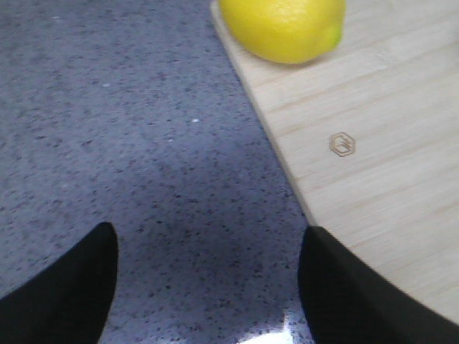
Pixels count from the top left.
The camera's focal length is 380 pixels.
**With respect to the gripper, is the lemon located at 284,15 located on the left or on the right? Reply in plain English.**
Horizontally, the lemon located at 284,15 is offset from the gripper to the right.

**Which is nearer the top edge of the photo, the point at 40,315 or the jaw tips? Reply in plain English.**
The jaw tips are closer to the top edge than the point at 40,315.

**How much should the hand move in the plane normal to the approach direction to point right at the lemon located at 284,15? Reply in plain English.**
In the gripper frame, pointing the fingers straight at the lemon located at 284,15 calls for a shift of 44 millimetres right and 63 millimetres up.

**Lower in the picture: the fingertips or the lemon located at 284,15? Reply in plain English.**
The fingertips are lower in the picture.

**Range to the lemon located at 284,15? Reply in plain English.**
From the lens, the lemon located at 284,15 is about 223 millimetres away.

